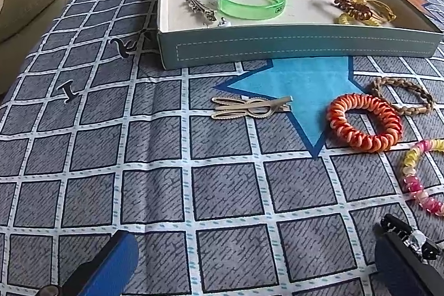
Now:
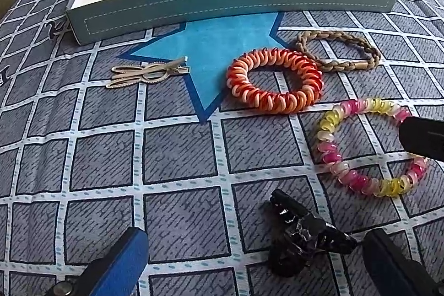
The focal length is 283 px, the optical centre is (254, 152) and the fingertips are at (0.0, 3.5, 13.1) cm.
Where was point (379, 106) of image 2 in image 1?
[439, 145]
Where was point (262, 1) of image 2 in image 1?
[335, 46]
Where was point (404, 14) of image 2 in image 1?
[441, 59]
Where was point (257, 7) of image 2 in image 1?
[331, 50]
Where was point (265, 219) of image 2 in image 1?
[376, 238]
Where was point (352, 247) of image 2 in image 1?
[437, 255]
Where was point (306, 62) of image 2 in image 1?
[387, 108]
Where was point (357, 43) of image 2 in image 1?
[415, 89]
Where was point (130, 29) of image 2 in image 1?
[219, 60]
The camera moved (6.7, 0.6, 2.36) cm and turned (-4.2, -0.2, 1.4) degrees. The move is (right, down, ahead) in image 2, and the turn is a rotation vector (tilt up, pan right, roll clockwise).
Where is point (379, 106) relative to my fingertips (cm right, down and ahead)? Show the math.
Match in image 1: (439, 145)
Lens distortion: too large to triangulate
Depth by eye ≈ 15.9 cm
Right of the camera ≈ 7.6 cm
Down from the camera ≈ -2.8 cm
Offset = (right, down, depth) - fingertips = (7.6, -2.8, 15.9) - (0.0, 3.5, 13.1) = (7.6, -6.3, 2.8) cm
Would closing now pinch that exact spot? no
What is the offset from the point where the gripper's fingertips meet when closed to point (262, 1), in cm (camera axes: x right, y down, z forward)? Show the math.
Match in image 1: (335, 46)
Lens distortion: too large to triangulate
Depth by eye ≈ 20.1 cm
Right of the camera ≈ 0.6 cm
Down from the camera ≈ -11.9 cm
Offset = (right, down, depth) - fingertips = (0.6, -11.9, 20.1) - (0.0, 3.5, 13.1) = (0.6, -15.4, 7.0) cm
Would closing now pinch that exact spot? no
